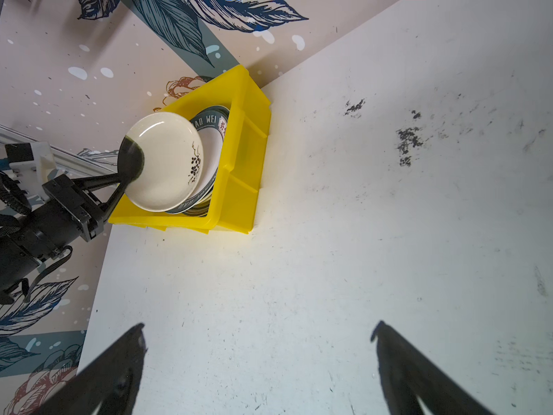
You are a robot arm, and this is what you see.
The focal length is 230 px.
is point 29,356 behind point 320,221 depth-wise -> yes
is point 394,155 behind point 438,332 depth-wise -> yes
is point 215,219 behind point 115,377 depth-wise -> yes
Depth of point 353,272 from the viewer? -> 27.7 centimeters
